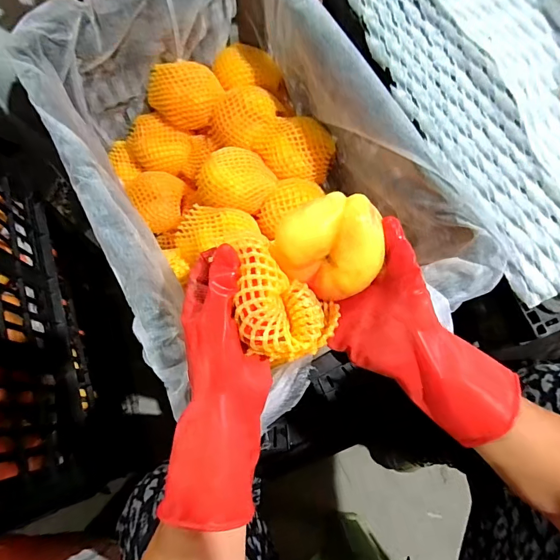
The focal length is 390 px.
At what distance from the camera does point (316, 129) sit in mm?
537

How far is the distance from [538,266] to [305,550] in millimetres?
650

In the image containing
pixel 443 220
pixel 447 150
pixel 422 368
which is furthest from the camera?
pixel 447 150

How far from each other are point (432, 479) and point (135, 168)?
0.821 metres

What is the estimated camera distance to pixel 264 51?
0.604 metres

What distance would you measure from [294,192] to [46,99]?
29.5 centimetres

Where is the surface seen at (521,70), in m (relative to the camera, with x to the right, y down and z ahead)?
(0.309, -0.267, 0.518)

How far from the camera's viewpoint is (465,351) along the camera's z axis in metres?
0.323

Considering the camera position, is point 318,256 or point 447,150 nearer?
point 318,256

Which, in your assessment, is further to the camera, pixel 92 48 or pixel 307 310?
pixel 92 48

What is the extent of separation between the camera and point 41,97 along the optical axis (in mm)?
421

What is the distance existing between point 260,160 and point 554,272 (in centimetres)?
38.1

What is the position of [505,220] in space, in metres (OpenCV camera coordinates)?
(0.257, -0.067, 0.451)

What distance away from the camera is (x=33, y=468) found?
0.407 m

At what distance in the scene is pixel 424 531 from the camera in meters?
0.748

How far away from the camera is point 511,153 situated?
0.493 m

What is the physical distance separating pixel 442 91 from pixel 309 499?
743 millimetres

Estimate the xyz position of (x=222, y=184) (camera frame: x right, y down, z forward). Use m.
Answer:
(-0.073, -0.120, 0.502)

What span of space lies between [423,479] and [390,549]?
0.147 metres

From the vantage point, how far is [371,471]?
79.7 cm

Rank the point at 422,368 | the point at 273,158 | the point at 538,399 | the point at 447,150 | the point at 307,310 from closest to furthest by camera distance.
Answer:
the point at 307,310, the point at 422,368, the point at 538,399, the point at 447,150, the point at 273,158

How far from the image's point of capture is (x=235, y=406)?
0.879ft

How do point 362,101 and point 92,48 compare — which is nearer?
point 362,101
